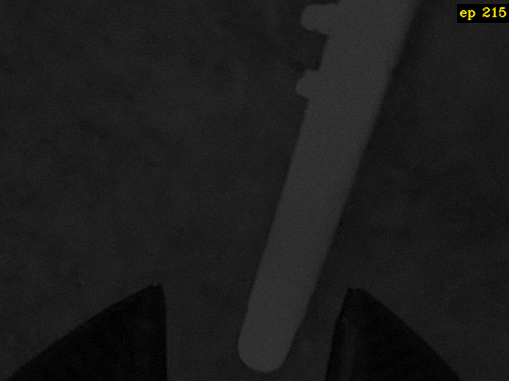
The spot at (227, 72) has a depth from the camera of 0.133m.
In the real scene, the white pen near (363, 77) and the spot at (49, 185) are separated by 0.068m, point to point.
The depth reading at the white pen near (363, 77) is 0.123m.
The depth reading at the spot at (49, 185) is 0.146m.
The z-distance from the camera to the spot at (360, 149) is 0.131m.
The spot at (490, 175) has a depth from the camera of 0.140m.
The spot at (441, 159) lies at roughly 0.139m from the camera.
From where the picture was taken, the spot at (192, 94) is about 0.135m away.
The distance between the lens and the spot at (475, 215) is 0.145m.
